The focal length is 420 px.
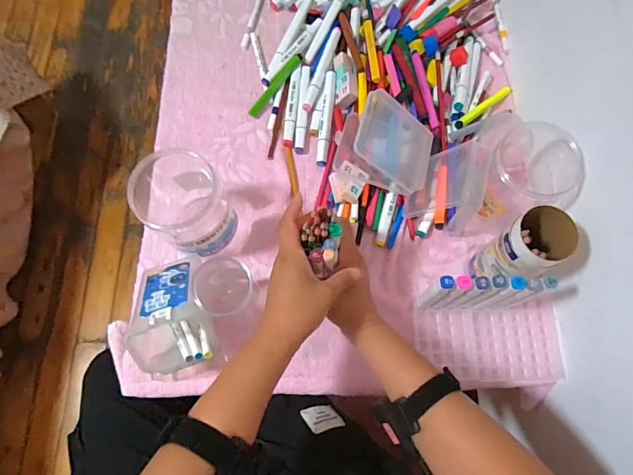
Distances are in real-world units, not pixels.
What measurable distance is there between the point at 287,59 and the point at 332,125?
144mm

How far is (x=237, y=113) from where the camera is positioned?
68.9 centimetres

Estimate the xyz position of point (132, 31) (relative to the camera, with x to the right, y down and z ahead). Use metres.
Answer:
(-0.621, -0.699, 1.467)

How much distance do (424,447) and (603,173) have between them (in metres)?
0.352

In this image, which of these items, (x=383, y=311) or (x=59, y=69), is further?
(x=59, y=69)

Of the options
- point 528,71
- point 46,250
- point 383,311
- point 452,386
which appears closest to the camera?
point 452,386

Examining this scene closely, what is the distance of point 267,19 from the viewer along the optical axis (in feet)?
2.473

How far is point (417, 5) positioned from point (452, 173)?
316 mm

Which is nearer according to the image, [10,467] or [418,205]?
[418,205]

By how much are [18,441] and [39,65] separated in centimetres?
114.0

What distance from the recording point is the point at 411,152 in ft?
2.035

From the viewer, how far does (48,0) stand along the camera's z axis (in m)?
1.584

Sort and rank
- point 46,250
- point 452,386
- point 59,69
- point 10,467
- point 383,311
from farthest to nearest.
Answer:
point 59,69 > point 46,250 > point 10,467 > point 383,311 > point 452,386

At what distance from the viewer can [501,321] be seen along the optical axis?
564 millimetres

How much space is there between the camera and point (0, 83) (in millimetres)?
1051

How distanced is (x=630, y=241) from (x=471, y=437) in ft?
0.832

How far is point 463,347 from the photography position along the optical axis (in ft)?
1.817

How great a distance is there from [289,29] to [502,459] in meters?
0.694

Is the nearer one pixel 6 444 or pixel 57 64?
pixel 6 444

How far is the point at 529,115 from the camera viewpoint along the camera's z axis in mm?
621

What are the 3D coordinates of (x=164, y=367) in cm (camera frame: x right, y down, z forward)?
(-17.2, 14.7, 49.0)

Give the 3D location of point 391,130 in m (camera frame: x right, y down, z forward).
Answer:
(0.112, -0.160, 0.625)

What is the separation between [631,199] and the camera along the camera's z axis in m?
0.409
